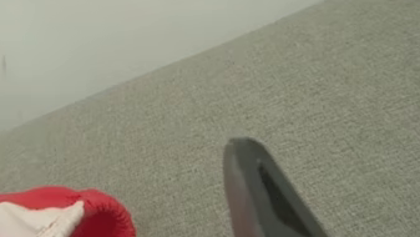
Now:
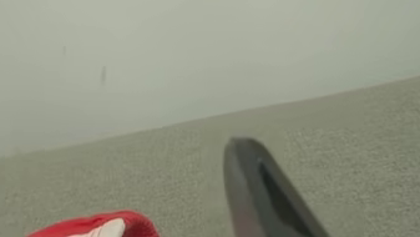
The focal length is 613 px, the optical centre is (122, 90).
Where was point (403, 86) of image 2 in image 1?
[294, 19]
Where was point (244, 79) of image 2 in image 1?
[149, 41]
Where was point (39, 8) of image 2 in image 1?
out of view
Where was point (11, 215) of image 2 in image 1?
out of view
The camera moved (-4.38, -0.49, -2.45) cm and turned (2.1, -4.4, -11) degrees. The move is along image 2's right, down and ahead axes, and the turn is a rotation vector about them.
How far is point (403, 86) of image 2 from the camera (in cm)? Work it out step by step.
Match in image 1: (294, 19)
Lens distortion: small
Without the rotation = (294, 19) rotated by (-2.1, 4.4, 11) degrees = (354, 79)
Shift in x = 354 − 403 = -49 px
Pixels from centre = 354 − 122 = 232 px
Depth = (focal length × move right − pixels from centre × move ahead) / shift = (613 × (-4.38) − 232 × (-2.45)) / (-49) = (-2684.94 − (-568.4)) / (-49) = -2116.54 / (-49) = 43.2 cm
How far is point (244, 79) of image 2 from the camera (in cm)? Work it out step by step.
Match in image 1: (149, 41)
Lens distortion: small
Without the rotation = (149, 41) rotated by (-2.1, 4.4, 11) degrees = (203, 74)
Shift in x = 203 − 244 = -41 px
Pixels from centre = 203 − 122 = 81 px
Depth = (focal length × move right − pixels from centre × move ahead) / shift = (613 × (-4.38) − 81 × (-2.45)) / (-41) = (-2684.94 − (-198.45)) / (-41) = -2486.49 / (-41) = 60.6 cm
